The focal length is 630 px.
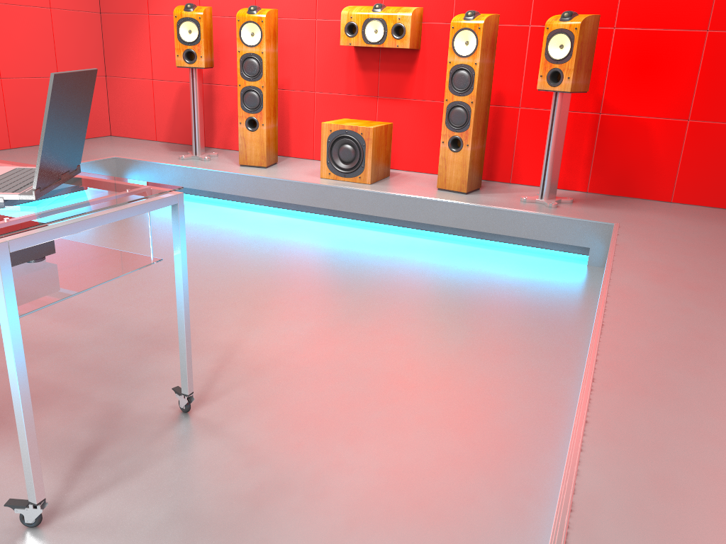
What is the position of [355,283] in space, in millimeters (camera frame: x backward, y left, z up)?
(-3007, 36, -56)

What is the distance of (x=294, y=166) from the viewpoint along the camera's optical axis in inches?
177

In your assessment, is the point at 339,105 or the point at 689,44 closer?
the point at 689,44

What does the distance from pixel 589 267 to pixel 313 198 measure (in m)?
1.71

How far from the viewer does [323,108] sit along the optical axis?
465 centimetres

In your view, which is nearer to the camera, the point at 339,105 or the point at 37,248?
the point at 37,248

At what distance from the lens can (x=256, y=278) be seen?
3.01 m

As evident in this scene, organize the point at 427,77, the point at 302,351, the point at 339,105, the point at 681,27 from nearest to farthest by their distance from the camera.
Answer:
1. the point at 302,351
2. the point at 681,27
3. the point at 427,77
4. the point at 339,105

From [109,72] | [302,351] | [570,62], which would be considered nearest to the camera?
[302,351]

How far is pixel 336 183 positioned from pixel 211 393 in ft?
7.30

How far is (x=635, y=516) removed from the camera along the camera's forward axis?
1.18 m

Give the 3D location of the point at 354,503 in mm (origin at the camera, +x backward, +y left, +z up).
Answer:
(-1545, 20, -569)

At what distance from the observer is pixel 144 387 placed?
6.63ft

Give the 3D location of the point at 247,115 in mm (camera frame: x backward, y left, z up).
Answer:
(-4287, 790, 1066)

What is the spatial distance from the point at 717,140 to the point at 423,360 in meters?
2.60

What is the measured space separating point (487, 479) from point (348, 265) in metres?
1.75

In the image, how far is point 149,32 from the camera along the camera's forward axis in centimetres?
506

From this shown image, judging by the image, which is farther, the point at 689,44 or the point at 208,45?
the point at 208,45

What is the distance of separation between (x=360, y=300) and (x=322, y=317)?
0.26 metres

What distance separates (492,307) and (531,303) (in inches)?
7.9

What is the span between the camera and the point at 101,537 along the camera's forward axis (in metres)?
1.40

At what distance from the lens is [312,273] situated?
311 cm

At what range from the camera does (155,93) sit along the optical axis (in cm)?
520
